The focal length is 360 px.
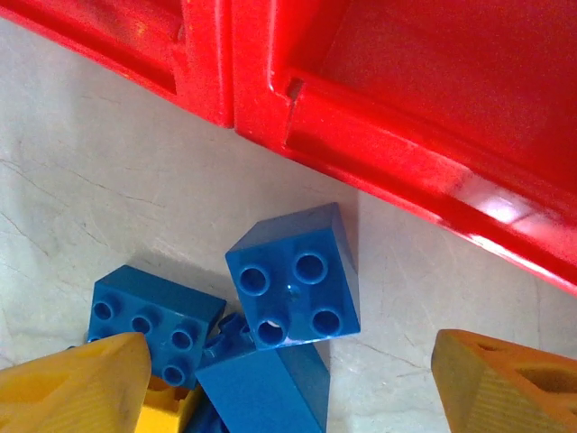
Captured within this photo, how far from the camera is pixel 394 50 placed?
11.3 centimetres

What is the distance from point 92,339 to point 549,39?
186 millimetres

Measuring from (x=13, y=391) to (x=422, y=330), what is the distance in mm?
125

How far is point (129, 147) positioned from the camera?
13.9 centimetres

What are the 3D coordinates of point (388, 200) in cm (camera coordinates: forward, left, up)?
(9.4, -2.8, 0.4)

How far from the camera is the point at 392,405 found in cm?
14.5

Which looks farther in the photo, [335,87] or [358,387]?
[358,387]

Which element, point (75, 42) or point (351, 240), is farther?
point (351, 240)

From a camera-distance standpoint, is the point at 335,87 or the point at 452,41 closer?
the point at 335,87

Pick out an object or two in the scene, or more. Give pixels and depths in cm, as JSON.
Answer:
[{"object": "blue four-stud brick", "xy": [294, 275], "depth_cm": 9.8}]

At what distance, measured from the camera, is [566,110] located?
4.27 inches

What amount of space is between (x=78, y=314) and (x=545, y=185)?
0.183m

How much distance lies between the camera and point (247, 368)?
116 millimetres

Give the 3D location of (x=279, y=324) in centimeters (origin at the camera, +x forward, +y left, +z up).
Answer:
(9.8, 0.1, -3.0)

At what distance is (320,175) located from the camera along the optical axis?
12.9 centimetres

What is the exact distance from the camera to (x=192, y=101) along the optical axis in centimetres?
9.5

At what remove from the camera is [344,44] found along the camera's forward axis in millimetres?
115

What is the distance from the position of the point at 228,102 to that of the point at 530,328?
0.429ft
